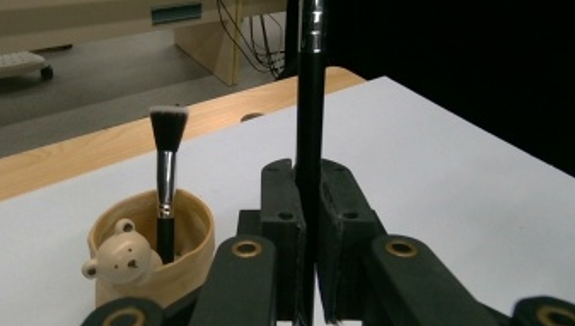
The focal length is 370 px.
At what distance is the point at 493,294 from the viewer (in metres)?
0.320

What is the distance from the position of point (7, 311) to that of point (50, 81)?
5.589 ft

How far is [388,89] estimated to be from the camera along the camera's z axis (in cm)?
59.7

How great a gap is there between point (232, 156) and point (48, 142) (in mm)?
1212

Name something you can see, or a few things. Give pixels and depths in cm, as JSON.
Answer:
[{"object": "thin black stick", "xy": [311, 93], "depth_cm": 8.9}]

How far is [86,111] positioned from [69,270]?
1.403 metres

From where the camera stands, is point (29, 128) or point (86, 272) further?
point (29, 128)

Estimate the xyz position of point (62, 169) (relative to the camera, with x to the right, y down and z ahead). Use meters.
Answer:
(-0.247, 0.007, 0.390)

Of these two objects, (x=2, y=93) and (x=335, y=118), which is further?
(x=2, y=93)

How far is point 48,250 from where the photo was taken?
0.290m

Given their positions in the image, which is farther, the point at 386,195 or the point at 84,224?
the point at 386,195

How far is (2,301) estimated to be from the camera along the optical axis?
0.828 ft

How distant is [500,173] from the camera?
1.501 feet

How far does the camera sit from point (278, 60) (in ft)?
6.554

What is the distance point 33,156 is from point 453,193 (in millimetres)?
470

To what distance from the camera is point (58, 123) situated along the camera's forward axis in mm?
1394

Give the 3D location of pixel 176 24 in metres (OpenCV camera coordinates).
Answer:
(-0.442, -0.551, 1.455)

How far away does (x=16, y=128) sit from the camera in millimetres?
1342
